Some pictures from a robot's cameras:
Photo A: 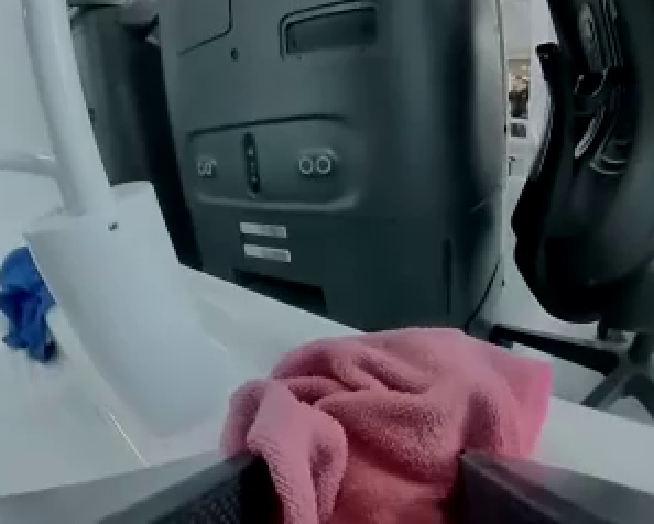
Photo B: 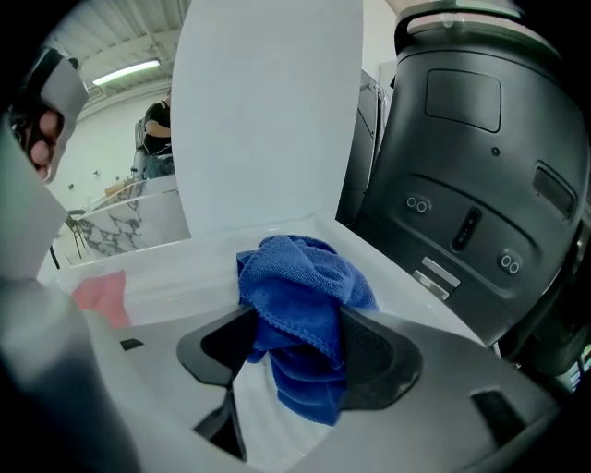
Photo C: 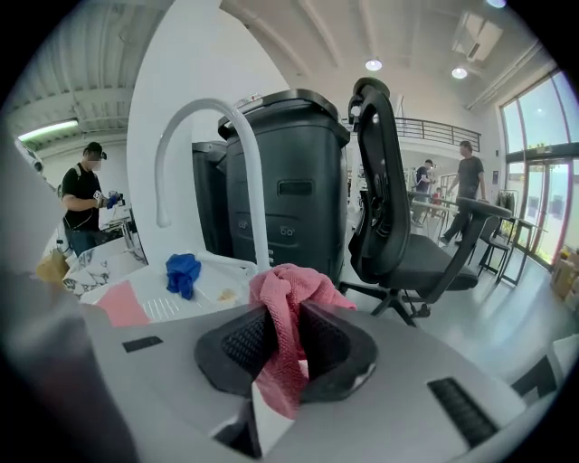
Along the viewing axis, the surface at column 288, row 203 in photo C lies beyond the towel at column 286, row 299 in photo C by 15.1 in.
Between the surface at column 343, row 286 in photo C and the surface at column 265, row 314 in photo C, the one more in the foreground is the surface at column 265, row 314 in photo C.
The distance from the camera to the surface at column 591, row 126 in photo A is 13.5 in.
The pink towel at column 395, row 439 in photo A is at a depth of 3.3 in.
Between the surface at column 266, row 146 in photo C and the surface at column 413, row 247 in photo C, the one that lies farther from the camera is the surface at column 413, row 247 in photo C.
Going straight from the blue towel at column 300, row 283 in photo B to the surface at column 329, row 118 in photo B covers 8.1 in.
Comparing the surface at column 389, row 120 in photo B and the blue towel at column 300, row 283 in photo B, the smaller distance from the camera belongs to the blue towel at column 300, row 283 in photo B.
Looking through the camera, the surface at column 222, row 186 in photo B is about 5.7 in away.
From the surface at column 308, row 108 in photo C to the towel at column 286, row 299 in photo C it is 21.0 in.
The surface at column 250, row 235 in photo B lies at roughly 7.0 in from the camera.
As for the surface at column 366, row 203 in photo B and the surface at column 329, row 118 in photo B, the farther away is the surface at column 366, row 203 in photo B.
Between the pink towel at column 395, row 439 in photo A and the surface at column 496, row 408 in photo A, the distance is 1.3 in.
